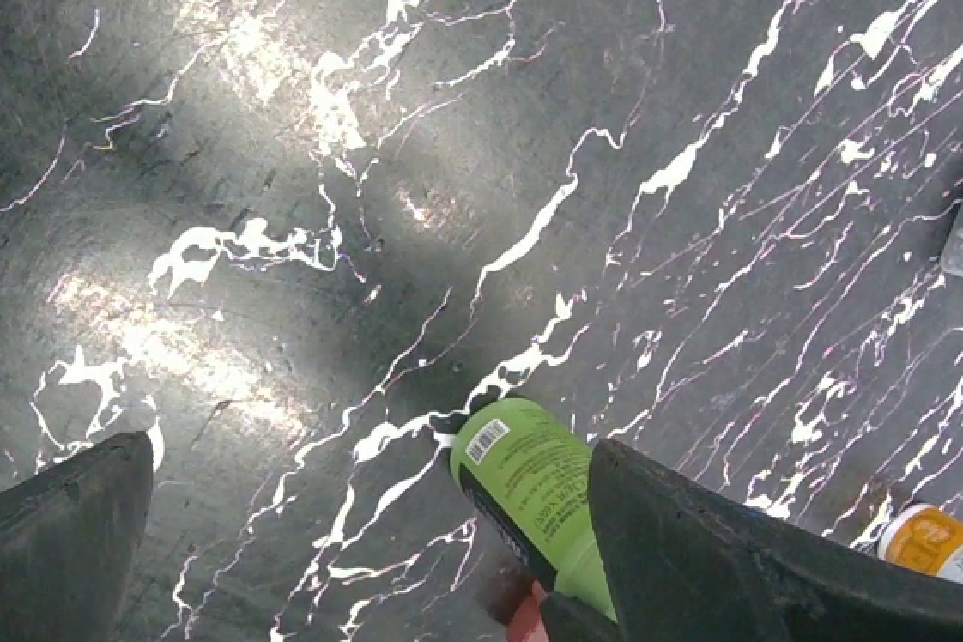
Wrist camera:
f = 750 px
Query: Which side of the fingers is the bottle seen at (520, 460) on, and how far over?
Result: From here, 5.6cm right.
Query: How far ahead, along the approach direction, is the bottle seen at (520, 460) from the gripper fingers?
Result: About 6.9cm.
